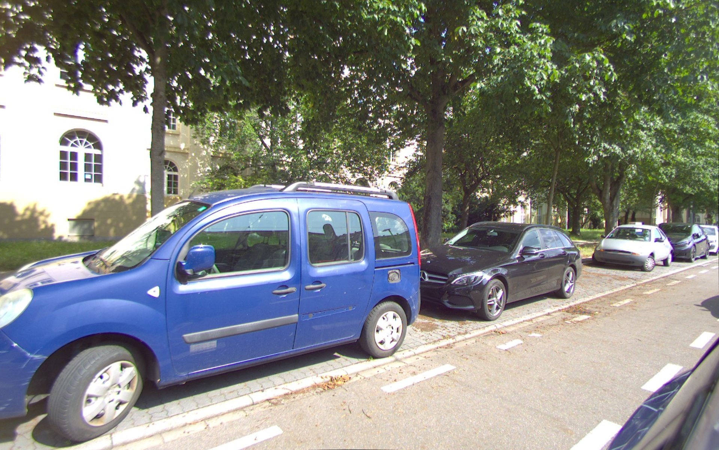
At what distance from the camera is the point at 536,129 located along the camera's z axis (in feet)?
55.1

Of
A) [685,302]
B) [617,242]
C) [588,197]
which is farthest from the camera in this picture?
[588,197]

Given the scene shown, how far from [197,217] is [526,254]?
5.47 metres

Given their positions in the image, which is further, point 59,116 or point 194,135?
point 194,135

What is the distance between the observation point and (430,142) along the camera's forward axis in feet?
36.8

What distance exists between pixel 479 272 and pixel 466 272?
0.21m

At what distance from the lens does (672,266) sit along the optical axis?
13.1 metres

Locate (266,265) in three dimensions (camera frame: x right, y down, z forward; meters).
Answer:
(-0.92, 0.45, 3.90)

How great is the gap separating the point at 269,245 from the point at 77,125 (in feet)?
53.1

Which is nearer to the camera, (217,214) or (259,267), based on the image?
(217,214)

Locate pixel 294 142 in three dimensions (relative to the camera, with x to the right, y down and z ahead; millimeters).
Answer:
(-3412, -4262, 21147)

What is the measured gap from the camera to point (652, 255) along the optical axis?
11.8m

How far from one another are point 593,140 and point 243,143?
1720 centimetres

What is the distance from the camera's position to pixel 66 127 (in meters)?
15.5

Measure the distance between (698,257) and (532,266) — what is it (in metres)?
15.7

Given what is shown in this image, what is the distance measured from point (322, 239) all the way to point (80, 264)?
303cm

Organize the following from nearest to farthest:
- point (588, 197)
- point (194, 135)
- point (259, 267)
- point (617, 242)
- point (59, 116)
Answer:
point (259, 267) < point (617, 242) < point (59, 116) < point (194, 135) < point (588, 197)

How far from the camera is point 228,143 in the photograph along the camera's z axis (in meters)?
21.4

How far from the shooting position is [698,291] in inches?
325

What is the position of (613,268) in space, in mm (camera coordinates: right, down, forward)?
(8296, 1466, 11912)

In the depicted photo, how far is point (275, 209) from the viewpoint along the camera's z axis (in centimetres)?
340

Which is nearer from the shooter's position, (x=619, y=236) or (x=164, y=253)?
(x=164, y=253)

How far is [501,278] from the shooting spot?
583 cm
